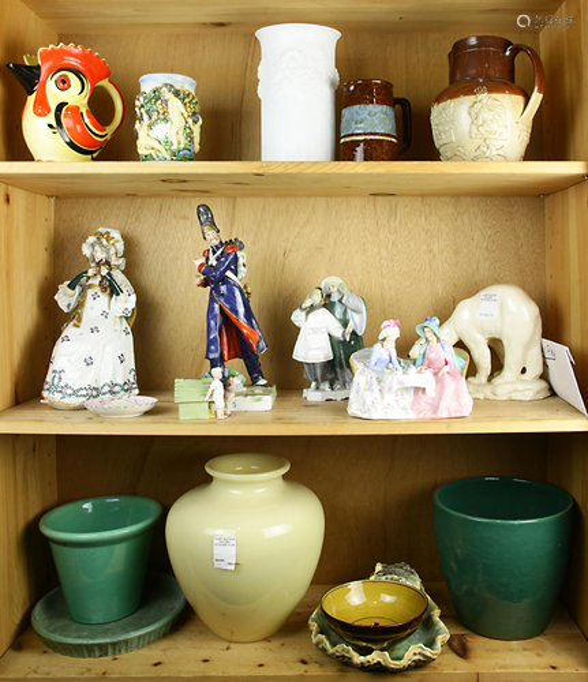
**The cream ceramic vase @ 246,544 — how wide is it in reality? A rough figure will do. Reply in plain English.**
The cream ceramic vase @ 246,544 is approximately 0.2 m in width.

**So how long's the green round saucer @ 113,632? A rough figure will do. Reply in plain English.**
A ruler laid along the green round saucer @ 113,632 would read about 0.2 m.

**what is distance of the green round saucer @ 113,632 to the camera
A rough figure will do. Reply in plain English.**
In camera coordinates, the green round saucer @ 113,632 has a depth of 1.4 m.

**will need to grip the green ceramic planter @ 502,553, how wide is it
A rough figure will do. Reply in plain English.**
The green ceramic planter @ 502,553 measures 0.2 m across.

**Need to know how long the lady figurine in white dress @ 94,329 is before moving on. A rough figure will do. Reply in plain English.**
The overall length of the lady figurine in white dress @ 94,329 works out to 0.3 m.

